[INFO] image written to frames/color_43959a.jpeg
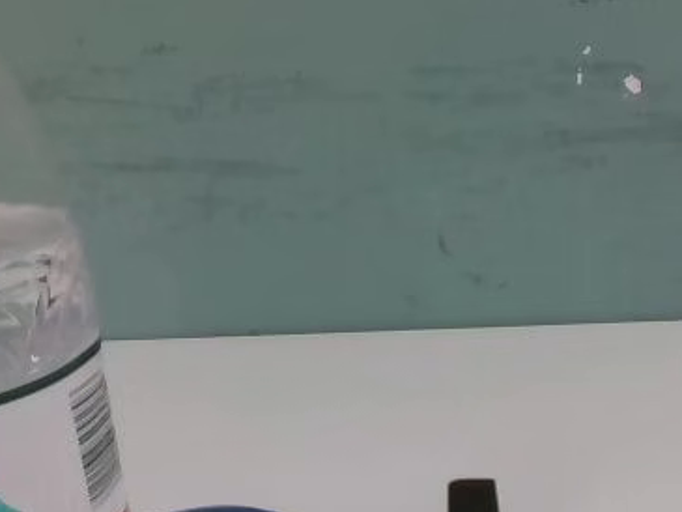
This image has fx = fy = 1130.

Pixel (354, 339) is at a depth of 25 inches.
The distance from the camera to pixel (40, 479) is 9 inches.
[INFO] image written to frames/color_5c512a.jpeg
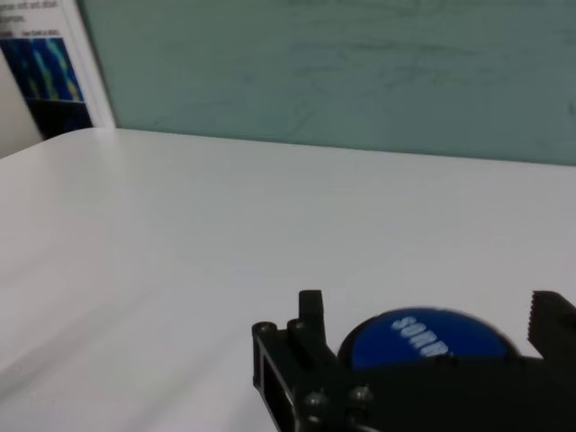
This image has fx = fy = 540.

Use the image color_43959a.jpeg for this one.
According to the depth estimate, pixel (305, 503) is 18 inches from the camera.
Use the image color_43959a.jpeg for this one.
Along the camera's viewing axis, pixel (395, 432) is 20 inches out.
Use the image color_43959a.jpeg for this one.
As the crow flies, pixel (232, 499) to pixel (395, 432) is 3 inches.
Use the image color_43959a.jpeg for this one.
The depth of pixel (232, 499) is 18 inches.
